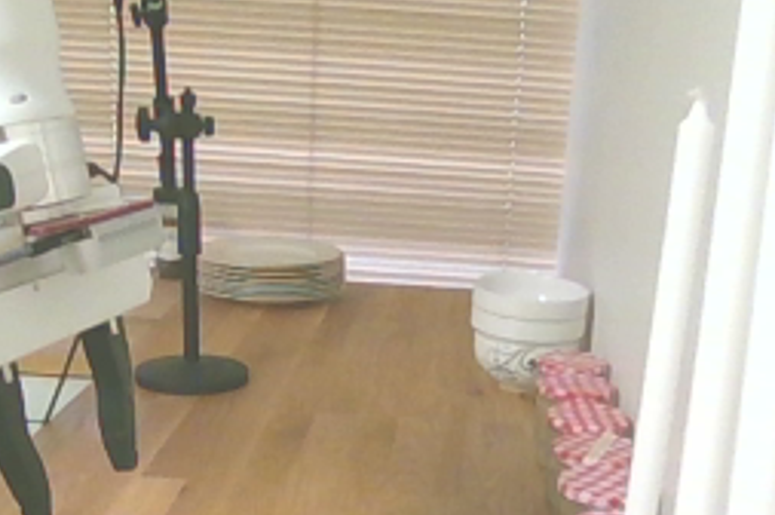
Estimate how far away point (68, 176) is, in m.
0.670
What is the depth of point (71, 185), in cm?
67.2
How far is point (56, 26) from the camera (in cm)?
66.5
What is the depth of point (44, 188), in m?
0.656
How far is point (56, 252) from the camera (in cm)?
70.2
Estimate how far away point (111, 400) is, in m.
0.762
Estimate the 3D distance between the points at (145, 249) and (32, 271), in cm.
11.1
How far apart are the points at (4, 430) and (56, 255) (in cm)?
10.7
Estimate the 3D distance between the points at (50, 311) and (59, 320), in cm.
0.9
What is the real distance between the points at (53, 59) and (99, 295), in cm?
14.1
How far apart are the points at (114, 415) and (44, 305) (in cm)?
10.3
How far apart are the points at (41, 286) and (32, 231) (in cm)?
3.2
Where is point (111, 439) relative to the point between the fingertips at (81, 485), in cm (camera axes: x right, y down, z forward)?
1.2, -2.8, 3.1
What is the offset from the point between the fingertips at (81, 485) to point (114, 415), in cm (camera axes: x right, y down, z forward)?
1.6, -4.4, 2.4
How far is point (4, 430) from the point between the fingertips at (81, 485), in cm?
7.8
